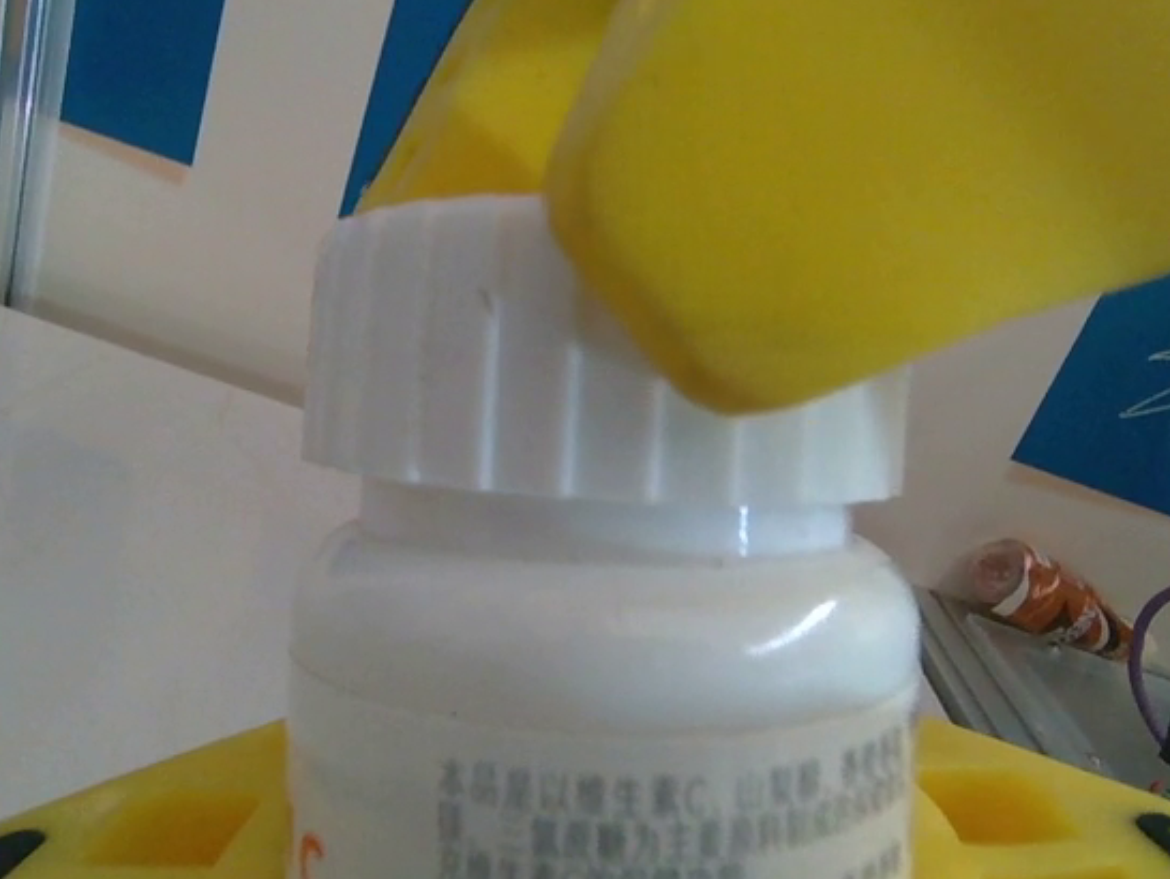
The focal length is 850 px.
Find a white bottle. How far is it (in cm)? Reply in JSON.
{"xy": [603, 646], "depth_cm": 5.1}
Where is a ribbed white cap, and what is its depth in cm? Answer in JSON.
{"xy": [470, 367], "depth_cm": 5.3}
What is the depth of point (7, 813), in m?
0.259
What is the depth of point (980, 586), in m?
0.656
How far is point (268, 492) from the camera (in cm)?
48.5
